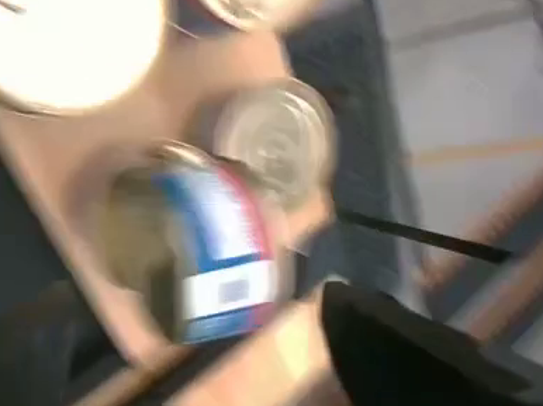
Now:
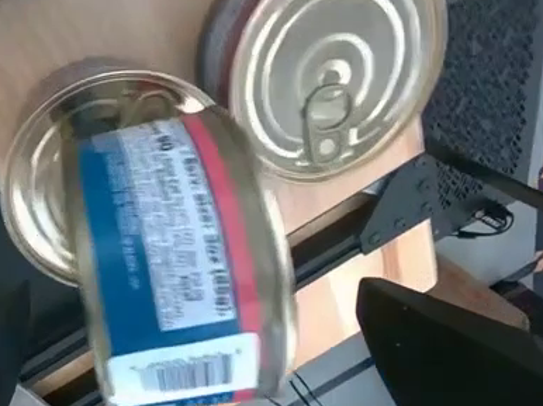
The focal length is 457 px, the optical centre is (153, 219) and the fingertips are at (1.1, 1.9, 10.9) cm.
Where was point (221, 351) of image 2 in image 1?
[251, 273]
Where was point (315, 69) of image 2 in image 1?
[267, 151]
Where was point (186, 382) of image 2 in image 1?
[232, 296]
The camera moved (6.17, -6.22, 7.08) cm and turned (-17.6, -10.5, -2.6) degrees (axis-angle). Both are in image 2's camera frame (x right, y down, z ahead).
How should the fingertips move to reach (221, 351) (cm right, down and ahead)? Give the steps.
Match in image 1: (251, 273)
Lens distortion: small
With the camera's turn undone = (251, 273) rotated by (17.6, 10.5, 2.6) degrees = (346, 137)
Parallax in y = 137 - 351 = -214 px
Pixels from centre = 137 - 219 = -82 px
Depth = (focal length × move down - pixels from centre × move ahead) / parallax = (457 × (-6.22) - (-82) × 7.08) / (-214) = (-2842.54 - (-580.56)) / (-214) = -2261.98 / (-214) = 10.6 cm
Right of the camera = (x - centre x) × depth / focal length = (221 - 153) × 10.6 / 457 = 1.6 cm
Down from the camera = (y - centre y) × depth / focal length = (351 - 219) × 10.6 / 457 = 3.1 cm
From the fingertips = (right, down, depth) - fingertips = (1.6, 3.1, 10.6) - (1.1, 1.9, 10.9) = (0.5, 1.2, -0.3) cm
Would the fingertips close on that exact spot? maybe
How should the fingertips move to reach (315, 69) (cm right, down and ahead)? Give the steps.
Match in image 1: (267, 151)
Lens distortion: small
With the camera's turn undone = (267, 151) rotated by (17.6, 10.5, 2.6) degrees = (387, -7)
Parallax in y = -7 - 69 = -76 px
Pixels from centre = -7 - 219 = -226 px
Depth = (focal length × move down - pixels from centre × move ahead) / parallax = (457 × (-6.22) - (-226) × 7.08) / (-76) = (-2842.54 - (-1600.08)) / (-76) = -1242.46 / (-76) = 16.3 cm
Right of the camera = (x - centre x) × depth / focal length = (315 - 153) × 16.3 / 457 = 5.8 cm
Down from the camera = (y - centre y) × depth / focal length = (69 - 219) × 16.3 / 457 = -5.4 cm
From the fingertips = (right, down, depth) - fingertips = (5.8, -5.4, 16.3) - (1.1, 1.9, 10.9) = (4.7, -7.3, 5.4) cm
Would the fingertips close on that exact spot? no
